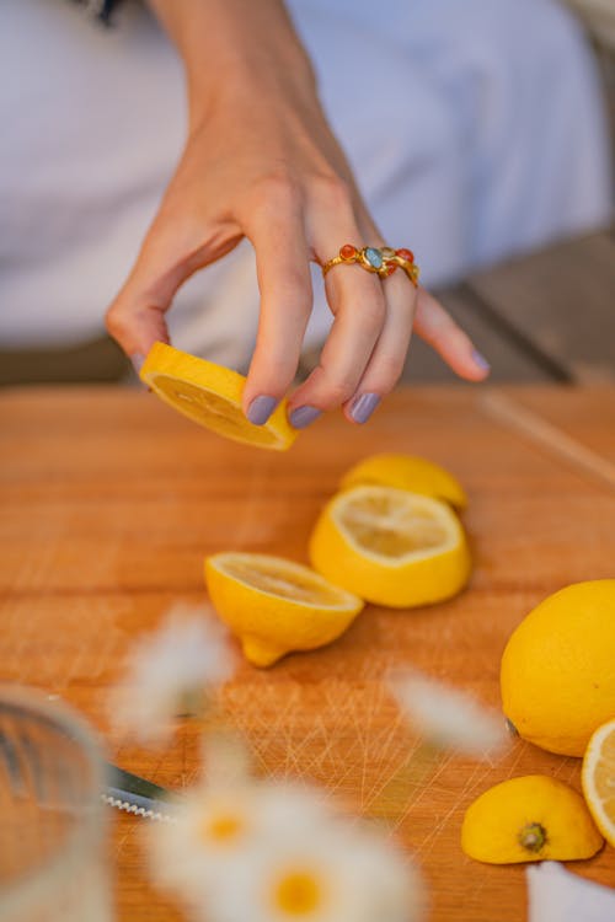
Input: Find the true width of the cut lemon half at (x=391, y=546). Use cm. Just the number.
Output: 6.2
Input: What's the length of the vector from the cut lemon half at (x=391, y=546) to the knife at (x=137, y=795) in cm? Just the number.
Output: 16.4
